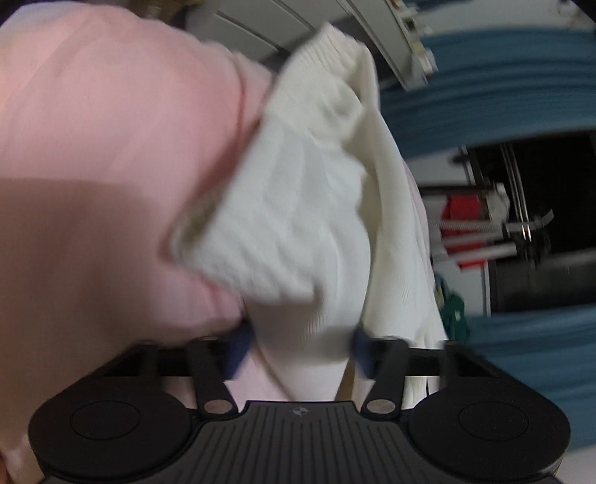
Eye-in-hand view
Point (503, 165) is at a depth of 1.77 meters.
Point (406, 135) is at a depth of 1.54 meters.
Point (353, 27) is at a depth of 1.20 meters.
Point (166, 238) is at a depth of 0.12 meters.
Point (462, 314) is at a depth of 1.35 meters.
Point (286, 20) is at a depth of 0.76 meters.
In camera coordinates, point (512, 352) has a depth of 1.33 meters.
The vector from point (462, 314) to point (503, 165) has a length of 1.40 meters.
